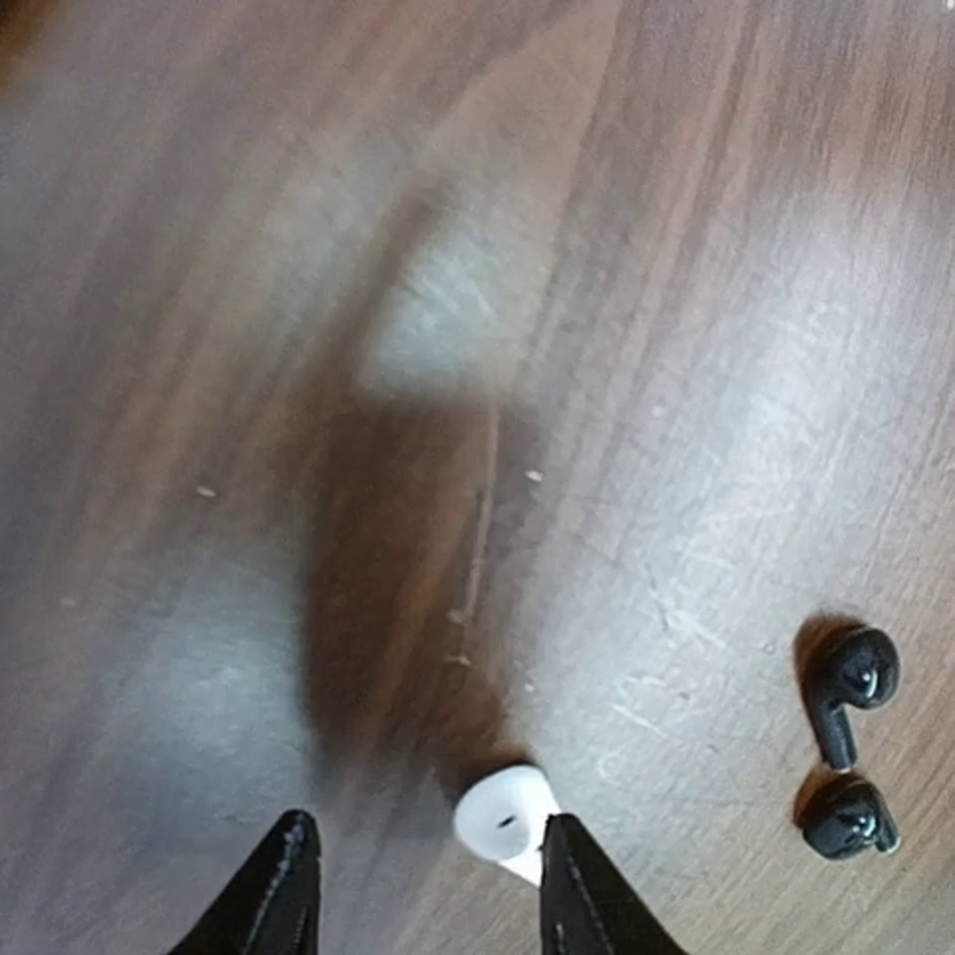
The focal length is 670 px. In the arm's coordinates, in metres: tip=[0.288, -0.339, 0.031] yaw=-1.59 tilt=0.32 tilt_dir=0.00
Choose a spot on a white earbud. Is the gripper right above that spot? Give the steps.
White earbud: pixel (506, 810)
Where the gripper would land: (431, 782)
Error right in the picture ≈ 0.014 m
Error up in the picture ≈ -0.006 m
Picture right, in the arm's axes = (cos(yaw), sin(yaw)) = (cos(-1.59), sin(-1.59)) = (-0.019, -1.000)
Picture up, in the arm's axes = (-sin(yaw), cos(yaw)) = (1.000, -0.019)
Move = error right × picture right + error up × picture up = 0.014 × (-0.019, -1.000) + (-0.006) × (1.000, -0.019) = (-0.006, -0.014) m
Target = tip + move = (0.288, -0.339) + (-0.006, -0.014) = (0.282, -0.353) m
Length of the move = √((-0.006)² + (-0.014)²) = 0.015 m
Lined up (within 0.02 m)? 0.015 < 0.02, so yes
